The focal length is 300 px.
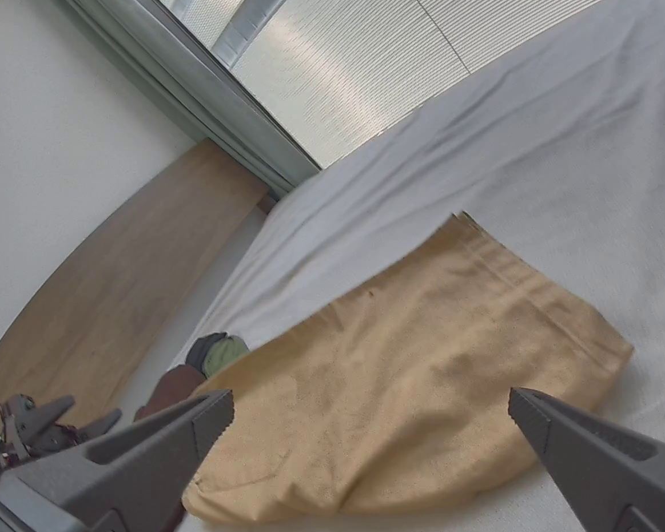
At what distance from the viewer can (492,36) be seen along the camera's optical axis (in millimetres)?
740

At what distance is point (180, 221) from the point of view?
1.093m

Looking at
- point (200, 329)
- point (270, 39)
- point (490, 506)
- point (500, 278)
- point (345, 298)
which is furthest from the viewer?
point (270, 39)

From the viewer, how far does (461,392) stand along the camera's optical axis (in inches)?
6.86

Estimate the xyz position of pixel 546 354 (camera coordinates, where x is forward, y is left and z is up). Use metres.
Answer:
(0.144, -0.124, -0.055)

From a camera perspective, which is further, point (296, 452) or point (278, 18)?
point (278, 18)

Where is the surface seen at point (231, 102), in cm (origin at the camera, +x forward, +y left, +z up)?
(110.9, 43.5, 66.6)

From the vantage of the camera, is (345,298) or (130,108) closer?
(345,298)

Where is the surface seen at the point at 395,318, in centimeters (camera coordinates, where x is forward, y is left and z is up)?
(28.6, -6.1, -5.3)

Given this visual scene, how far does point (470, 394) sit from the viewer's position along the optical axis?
16.9cm

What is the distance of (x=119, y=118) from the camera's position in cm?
106.9

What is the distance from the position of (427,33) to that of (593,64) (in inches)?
27.91

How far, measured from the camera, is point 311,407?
0.283m

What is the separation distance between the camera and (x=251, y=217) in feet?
4.392

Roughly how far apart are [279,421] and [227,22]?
1407mm

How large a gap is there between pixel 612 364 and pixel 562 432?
0.360ft

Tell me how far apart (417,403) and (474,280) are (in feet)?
0.405

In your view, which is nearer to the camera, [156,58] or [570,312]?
[570,312]

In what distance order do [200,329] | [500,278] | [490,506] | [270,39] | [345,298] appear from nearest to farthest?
[490,506], [500,278], [345,298], [200,329], [270,39]

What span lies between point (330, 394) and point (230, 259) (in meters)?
1.041

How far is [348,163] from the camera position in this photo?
98.3cm

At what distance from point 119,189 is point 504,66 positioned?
1.366m

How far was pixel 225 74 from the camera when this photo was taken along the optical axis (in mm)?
1125
